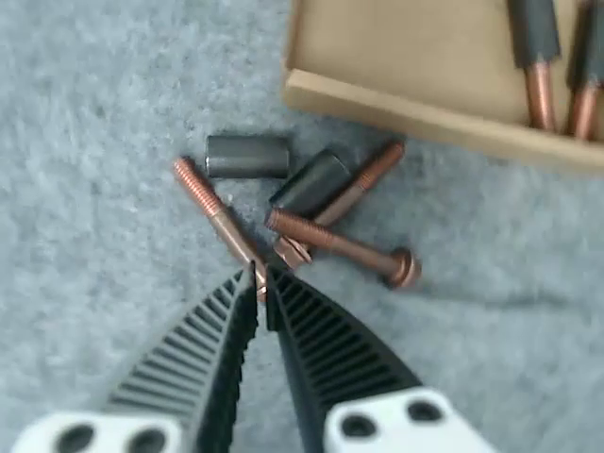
the spot at (570, 420) depth from viewpoint: 0.198 m.
the crossed bolt seen at (373, 170) → the bare bolt seen at (340, 243) length: 0.036 m.
the loose sleeve seen at (247, 156) depth from viewpoint: 0.175 m.
lens-to-crossed bolt seen at (373, 170) distance: 0.185 m.
the dark sleeve seen at (311, 184) depth value: 0.179 m.
